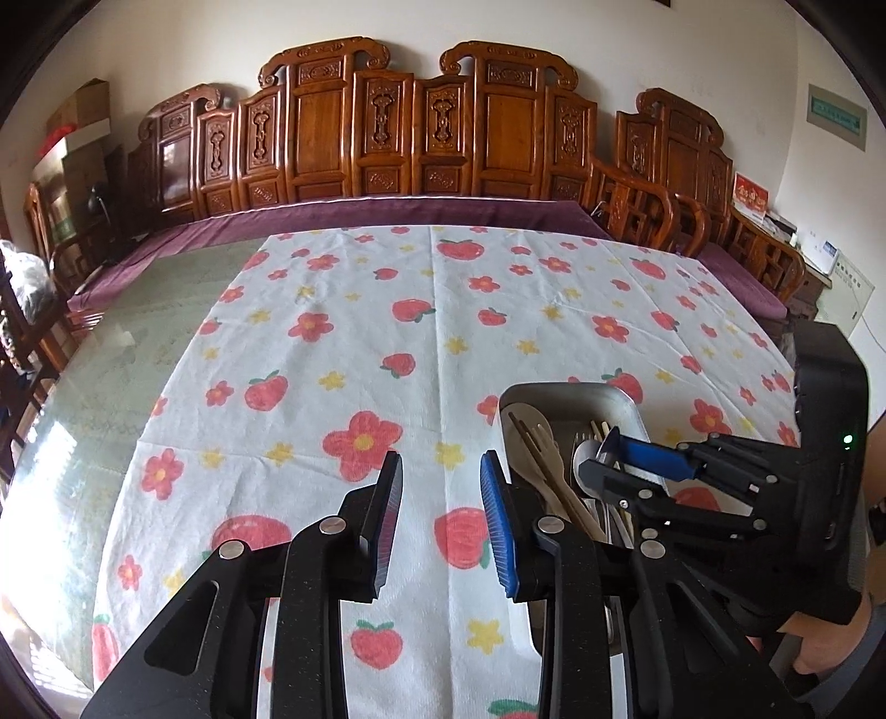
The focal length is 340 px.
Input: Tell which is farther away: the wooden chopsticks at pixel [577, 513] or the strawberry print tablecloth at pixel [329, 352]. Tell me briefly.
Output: The strawberry print tablecloth, by depth.
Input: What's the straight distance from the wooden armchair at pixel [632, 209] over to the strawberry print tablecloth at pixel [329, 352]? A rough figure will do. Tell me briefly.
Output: Around 968 millimetres.
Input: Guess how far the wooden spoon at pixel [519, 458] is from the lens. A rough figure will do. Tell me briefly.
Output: Close to 253 millimetres.
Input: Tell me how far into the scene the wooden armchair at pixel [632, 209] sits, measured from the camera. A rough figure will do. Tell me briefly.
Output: Roughly 826 millimetres from the viewpoint.
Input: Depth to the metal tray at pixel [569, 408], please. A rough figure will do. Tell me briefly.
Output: Looks like 287 millimetres.
